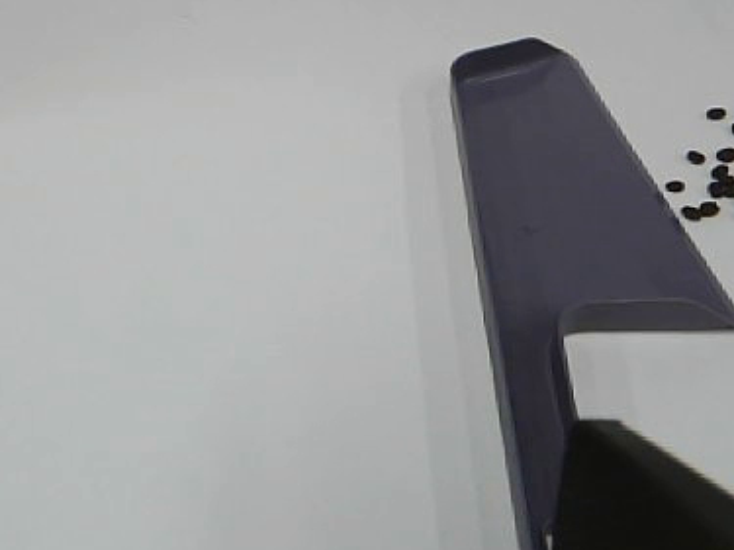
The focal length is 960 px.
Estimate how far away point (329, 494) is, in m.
0.400
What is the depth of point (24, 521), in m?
0.403
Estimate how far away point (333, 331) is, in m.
0.459
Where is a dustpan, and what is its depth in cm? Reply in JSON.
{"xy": [568, 229], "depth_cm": 48.7}
